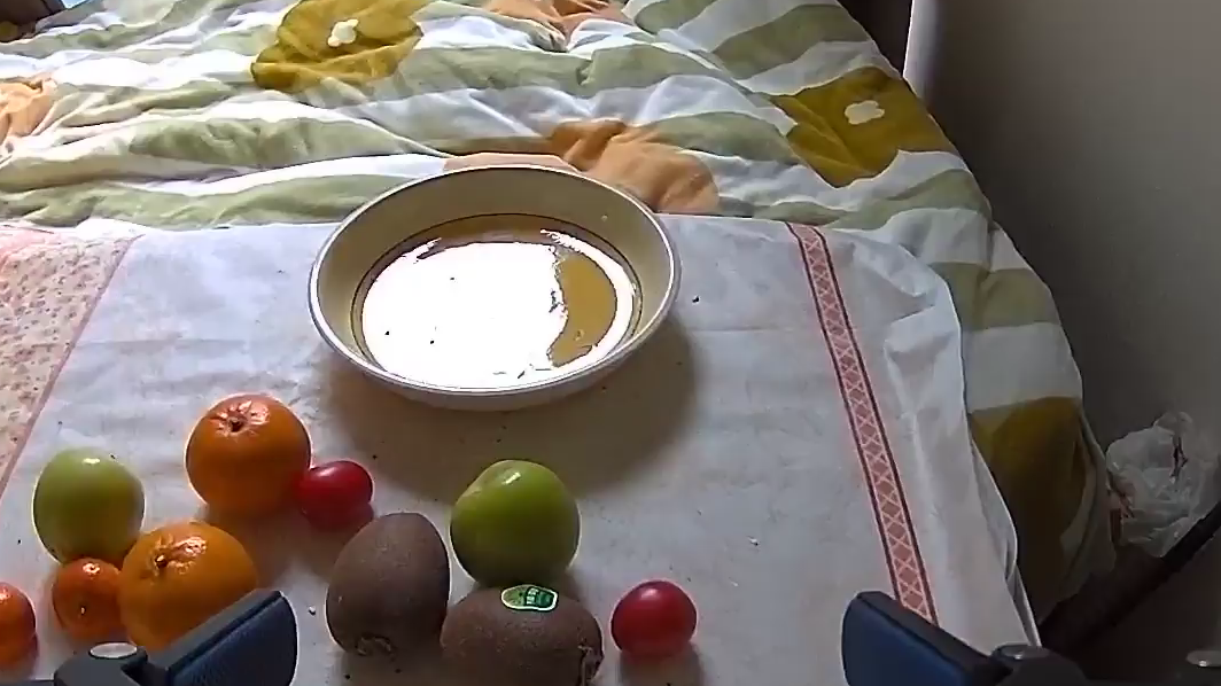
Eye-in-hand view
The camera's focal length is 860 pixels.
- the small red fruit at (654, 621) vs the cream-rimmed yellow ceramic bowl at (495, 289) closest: small red fruit
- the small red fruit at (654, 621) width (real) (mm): 33
